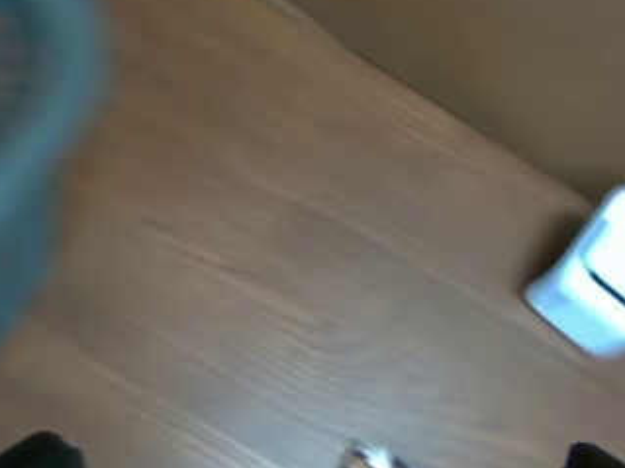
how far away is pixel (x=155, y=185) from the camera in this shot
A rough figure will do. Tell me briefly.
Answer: Pixel (x=155, y=185) is at a depth of 0.55 m.
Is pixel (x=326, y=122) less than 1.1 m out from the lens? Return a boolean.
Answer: True
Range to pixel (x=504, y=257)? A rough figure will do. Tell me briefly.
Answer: The estimated depth of pixel (x=504, y=257) from the camera is 0.61 m.
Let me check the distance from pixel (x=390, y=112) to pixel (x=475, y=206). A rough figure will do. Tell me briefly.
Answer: Measured point to point, pixel (x=390, y=112) and pixel (x=475, y=206) are 0.12 m apart.
